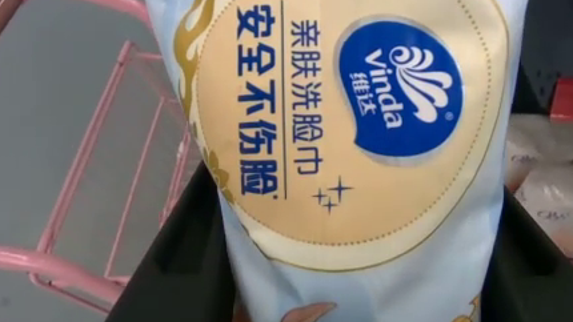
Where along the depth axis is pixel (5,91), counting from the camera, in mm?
Roughly 1627 mm.
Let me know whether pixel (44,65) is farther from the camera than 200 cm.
Nope.
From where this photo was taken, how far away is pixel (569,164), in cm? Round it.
Pixel (569,164) sits about 66 cm away.
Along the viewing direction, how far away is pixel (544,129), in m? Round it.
The depth is 0.67 m.
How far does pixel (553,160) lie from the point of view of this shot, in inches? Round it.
Its depth is about 26 in.
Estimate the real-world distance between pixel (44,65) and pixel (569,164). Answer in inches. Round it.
68 in
